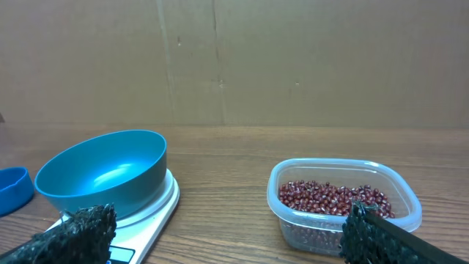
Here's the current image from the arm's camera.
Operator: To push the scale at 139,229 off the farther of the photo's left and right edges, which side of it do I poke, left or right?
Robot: left
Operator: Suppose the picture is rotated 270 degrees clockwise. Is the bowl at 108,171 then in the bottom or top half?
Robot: bottom
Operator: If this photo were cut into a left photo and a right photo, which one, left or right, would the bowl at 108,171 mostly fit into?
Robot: left
